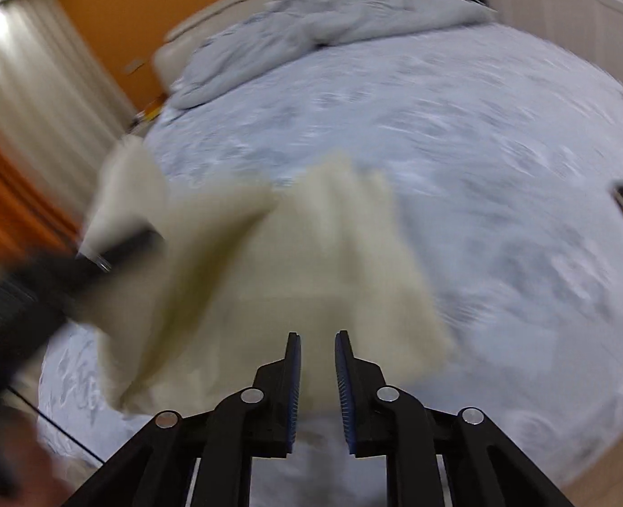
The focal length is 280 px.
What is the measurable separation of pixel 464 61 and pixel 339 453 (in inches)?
29.46

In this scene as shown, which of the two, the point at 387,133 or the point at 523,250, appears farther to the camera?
the point at 387,133

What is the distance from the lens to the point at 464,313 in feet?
0.619

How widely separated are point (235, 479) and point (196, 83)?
4.151 ft

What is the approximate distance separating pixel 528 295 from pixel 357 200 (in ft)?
0.564

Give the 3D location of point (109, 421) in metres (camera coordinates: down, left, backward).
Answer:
(0.210, 0.264, -0.243)

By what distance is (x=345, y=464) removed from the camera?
0.155m

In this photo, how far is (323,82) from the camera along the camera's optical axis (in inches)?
23.18

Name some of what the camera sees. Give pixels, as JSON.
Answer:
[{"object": "crumpled grey duvet", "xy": [336, 19]}]

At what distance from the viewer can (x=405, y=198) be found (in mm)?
277

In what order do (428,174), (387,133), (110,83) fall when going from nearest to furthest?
1. (428,174)
2. (387,133)
3. (110,83)

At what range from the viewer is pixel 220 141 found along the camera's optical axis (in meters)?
0.575

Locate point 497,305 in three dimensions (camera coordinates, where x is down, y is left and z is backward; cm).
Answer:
(3.8, -14.4, -18.1)

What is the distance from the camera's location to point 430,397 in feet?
0.535

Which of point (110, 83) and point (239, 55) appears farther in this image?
point (110, 83)

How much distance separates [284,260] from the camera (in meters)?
0.247

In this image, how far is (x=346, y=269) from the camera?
220mm

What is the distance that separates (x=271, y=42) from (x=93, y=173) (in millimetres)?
1350
